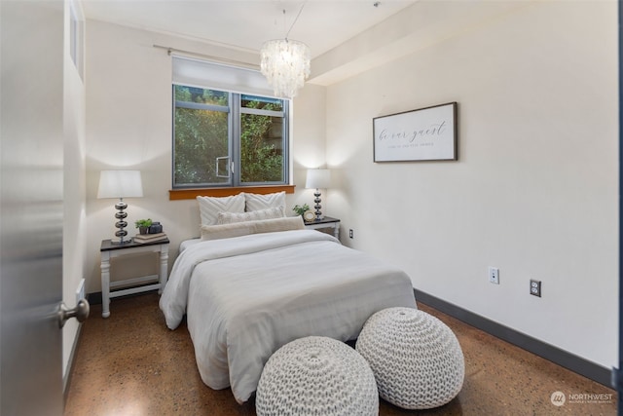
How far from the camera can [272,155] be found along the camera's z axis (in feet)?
13.7

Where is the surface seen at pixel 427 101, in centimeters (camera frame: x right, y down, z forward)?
(107, -98, 299)

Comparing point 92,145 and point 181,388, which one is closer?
point 181,388

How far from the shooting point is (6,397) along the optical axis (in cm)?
49

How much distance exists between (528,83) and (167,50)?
3248 mm

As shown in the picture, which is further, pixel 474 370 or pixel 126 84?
pixel 126 84

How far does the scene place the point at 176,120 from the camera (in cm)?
352

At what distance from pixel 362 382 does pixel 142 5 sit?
10.8ft

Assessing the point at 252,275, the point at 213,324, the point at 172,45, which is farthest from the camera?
the point at 172,45

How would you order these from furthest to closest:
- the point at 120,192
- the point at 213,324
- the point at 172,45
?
the point at 172,45 → the point at 120,192 → the point at 213,324

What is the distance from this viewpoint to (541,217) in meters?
2.21

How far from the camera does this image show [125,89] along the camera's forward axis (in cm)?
312

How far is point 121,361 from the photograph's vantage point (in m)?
2.16

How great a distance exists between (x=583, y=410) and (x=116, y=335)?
10.0 feet

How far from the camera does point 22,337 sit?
1.87ft

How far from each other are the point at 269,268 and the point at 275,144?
2295 mm

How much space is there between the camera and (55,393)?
83 centimetres

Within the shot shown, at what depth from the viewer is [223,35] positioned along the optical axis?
3.36m

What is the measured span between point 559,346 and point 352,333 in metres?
1.40

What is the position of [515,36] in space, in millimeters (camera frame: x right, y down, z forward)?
(1454, -1221, 2305)

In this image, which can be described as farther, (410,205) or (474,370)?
(410,205)

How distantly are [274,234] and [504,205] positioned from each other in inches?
77.4

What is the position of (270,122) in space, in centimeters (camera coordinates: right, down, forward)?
(-53, -110, 413)
